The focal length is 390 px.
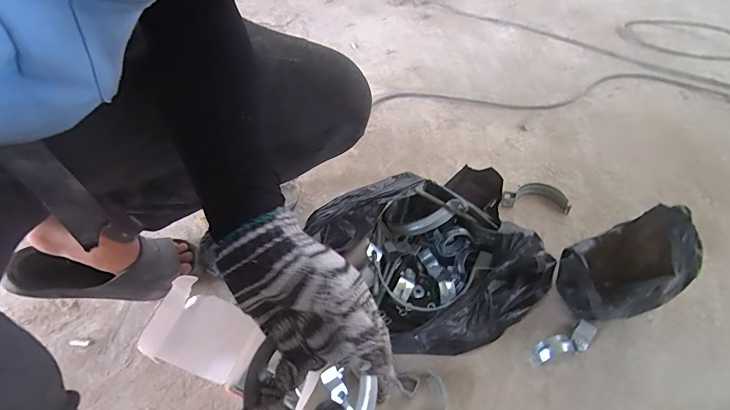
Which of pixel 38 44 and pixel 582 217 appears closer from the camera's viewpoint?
pixel 38 44

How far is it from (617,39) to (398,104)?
2.764 ft

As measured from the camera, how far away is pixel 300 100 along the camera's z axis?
1.579 ft

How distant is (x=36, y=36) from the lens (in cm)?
22.3

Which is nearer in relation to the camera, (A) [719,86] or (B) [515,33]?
(A) [719,86]

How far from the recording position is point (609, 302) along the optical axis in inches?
21.34

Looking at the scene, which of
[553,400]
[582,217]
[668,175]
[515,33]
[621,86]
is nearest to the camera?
[553,400]

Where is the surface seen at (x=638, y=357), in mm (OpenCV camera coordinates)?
(394, 219, 564)

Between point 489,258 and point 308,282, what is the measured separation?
16.26 inches

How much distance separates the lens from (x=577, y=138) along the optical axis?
0.91 m

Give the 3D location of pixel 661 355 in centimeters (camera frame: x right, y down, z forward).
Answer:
(42.9, 21.8, 56.9)

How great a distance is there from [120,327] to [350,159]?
0.54 metres

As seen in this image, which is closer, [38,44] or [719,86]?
[38,44]

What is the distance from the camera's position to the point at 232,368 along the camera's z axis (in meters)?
0.55

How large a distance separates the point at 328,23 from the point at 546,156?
99.5cm

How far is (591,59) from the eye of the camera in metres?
1.13

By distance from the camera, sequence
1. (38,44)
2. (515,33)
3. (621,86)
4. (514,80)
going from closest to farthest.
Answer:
1. (38,44)
2. (621,86)
3. (514,80)
4. (515,33)

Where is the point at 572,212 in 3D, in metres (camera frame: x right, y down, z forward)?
(0.398, 0.015, 0.751)

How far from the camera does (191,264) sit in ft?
2.27

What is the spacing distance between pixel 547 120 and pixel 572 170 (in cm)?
18.3

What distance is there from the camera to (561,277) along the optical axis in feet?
2.00

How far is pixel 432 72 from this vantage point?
1.19 m

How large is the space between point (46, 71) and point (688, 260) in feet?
2.30
